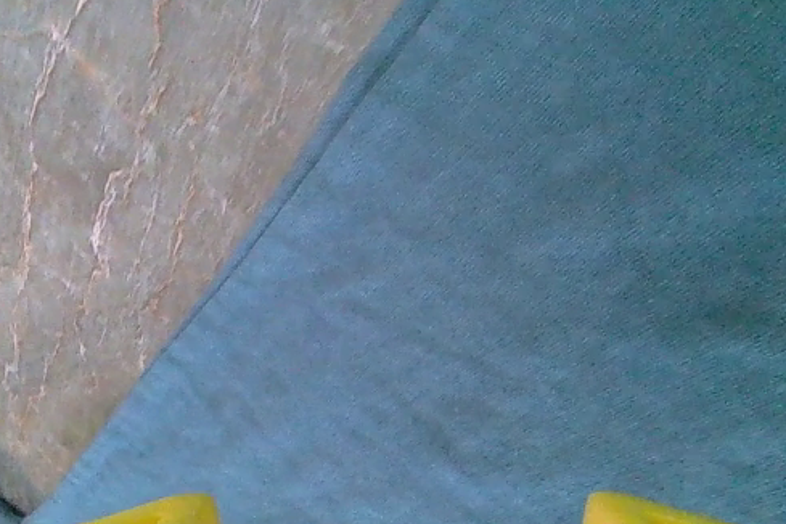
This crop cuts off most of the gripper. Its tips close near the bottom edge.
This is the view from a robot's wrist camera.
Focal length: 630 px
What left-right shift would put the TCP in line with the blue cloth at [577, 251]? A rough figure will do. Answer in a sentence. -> Relative to the jaws, the side-to-side position of the blue cloth at [577, 251] is 32 mm right.
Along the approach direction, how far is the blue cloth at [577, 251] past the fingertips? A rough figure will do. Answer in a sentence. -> Along where the gripper points, the separation between its tips and the blue cloth at [577, 251] is 35 mm.
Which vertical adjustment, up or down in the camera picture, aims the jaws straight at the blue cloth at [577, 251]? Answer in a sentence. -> In the camera picture, the jaws need to travel toward the blue cloth at [577, 251] by going up.
